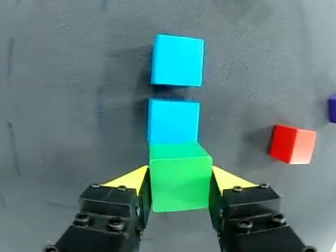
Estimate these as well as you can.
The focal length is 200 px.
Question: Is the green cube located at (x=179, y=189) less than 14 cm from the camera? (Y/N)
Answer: Y

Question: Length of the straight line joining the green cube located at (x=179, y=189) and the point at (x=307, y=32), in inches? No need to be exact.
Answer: 8 in

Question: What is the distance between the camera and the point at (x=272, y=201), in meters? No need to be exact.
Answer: 0.07 m

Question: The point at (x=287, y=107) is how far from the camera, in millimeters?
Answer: 168 mm

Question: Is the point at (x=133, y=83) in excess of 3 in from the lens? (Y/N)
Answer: Y

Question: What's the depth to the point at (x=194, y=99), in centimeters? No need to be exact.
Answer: 15 cm

